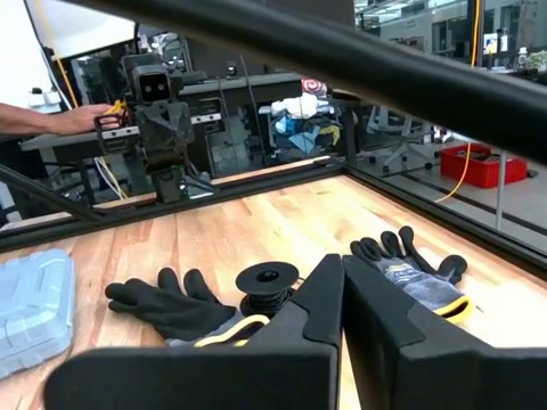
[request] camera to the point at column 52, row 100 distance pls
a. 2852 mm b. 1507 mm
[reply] a
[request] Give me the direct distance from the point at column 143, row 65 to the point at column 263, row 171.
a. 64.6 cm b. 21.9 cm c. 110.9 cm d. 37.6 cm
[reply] d
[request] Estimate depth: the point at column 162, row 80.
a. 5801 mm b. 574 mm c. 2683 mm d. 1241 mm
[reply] b
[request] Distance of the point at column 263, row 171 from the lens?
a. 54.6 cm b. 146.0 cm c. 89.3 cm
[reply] c
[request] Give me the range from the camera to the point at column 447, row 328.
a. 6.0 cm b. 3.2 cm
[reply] a
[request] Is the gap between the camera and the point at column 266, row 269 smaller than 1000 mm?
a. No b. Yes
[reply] b
